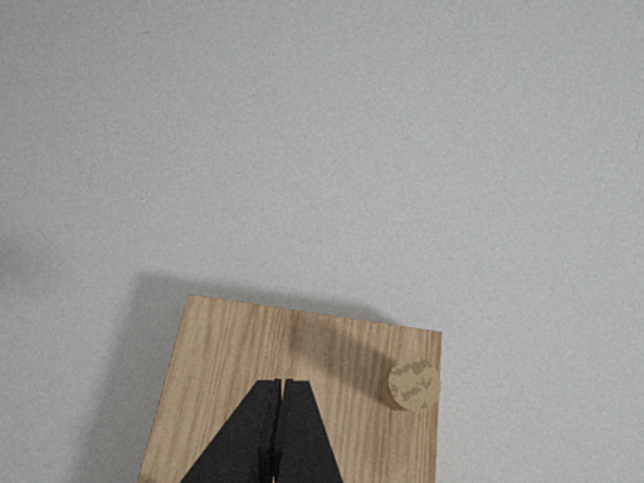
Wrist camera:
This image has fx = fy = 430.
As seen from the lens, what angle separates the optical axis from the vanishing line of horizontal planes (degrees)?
Approximately 68°

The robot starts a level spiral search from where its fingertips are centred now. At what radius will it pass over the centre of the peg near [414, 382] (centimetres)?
Approximately 4.3 cm

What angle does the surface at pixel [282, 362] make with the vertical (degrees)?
Approximately 90°

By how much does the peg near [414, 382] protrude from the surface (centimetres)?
Approximately 3.0 cm

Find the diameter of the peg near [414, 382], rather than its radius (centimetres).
Approximately 1.8 cm

